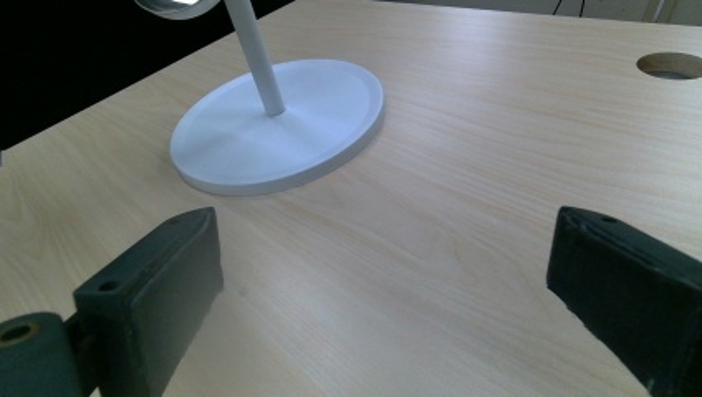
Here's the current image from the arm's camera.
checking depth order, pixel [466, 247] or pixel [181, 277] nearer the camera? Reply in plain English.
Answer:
Closer: pixel [181, 277]
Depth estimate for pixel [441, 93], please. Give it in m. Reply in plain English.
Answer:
Depth: 0.336 m.
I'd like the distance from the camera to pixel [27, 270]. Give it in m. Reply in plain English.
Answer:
I'd say 0.267 m.
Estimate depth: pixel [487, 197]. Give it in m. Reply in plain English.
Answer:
I'd estimate 0.237 m.
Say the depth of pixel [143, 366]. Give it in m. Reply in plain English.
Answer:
That's 0.062 m.
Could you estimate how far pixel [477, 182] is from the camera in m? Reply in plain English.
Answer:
0.248 m.
